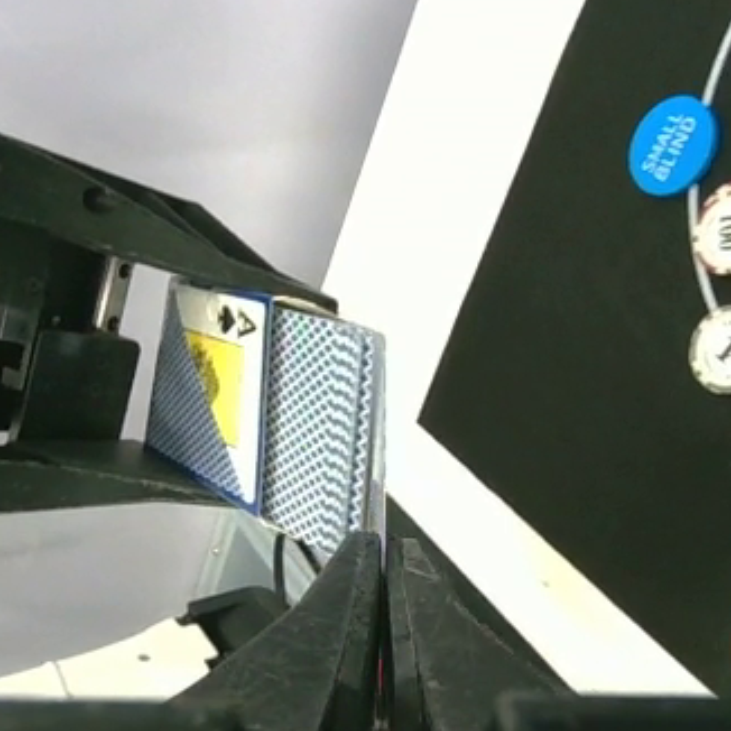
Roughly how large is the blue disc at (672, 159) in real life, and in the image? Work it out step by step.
Physical size ~ 5.1 cm
Opposite edges: (672, 97), (672, 196)
Size in the image = 196 - 97 = 99 px
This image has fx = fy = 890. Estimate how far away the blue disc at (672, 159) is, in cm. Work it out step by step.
Distance = focal length * physical size / size in the image = 890 * 5.1 / 99 = 45.8 cm
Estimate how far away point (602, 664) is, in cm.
47.3
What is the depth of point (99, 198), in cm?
26.4
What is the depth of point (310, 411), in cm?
24.1
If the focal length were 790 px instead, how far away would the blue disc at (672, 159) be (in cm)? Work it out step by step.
Distance = focal length * physical size / size in the image = 790 * 5.1 / 99 = 40.7 cm
